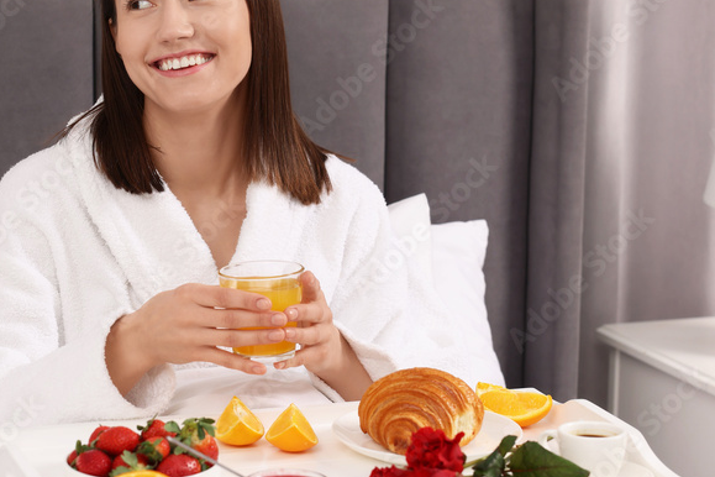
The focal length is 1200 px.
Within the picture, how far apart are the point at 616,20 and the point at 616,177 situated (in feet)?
1.09

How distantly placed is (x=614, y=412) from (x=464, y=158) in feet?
2.22

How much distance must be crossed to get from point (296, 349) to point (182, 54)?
1.51ft

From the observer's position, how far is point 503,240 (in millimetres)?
2419

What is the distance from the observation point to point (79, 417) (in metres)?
1.53

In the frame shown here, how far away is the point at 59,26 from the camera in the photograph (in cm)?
209

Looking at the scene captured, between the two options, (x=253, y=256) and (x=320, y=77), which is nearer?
(x=253, y=256)

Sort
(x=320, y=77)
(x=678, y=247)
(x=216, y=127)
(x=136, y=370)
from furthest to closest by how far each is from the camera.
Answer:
(x=678, y=247)
(x=320, y=77)
(x=216, y=127)
(x=136, y=370)

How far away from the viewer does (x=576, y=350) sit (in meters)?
2.43

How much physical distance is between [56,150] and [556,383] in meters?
1.14

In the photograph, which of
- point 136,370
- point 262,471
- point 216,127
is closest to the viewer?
point 262,471

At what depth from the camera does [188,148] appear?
6.12 ft

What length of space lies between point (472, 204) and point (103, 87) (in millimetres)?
810

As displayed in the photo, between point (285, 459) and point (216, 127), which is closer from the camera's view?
point (285, 459)

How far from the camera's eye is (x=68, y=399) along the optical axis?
5.01 feet

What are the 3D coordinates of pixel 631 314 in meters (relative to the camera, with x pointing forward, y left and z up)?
(2.75, -0.62, -0.17)

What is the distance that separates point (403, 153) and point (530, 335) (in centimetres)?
46

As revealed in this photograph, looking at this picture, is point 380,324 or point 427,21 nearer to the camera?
point 380,324

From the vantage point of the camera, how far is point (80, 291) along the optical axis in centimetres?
176

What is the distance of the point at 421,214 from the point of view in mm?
2198

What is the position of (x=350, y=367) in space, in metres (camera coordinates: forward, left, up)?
(1.75, 0.01, -0.19)

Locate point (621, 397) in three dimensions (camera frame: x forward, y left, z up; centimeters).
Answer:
(260, -56, -34)

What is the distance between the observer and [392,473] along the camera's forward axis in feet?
4.03
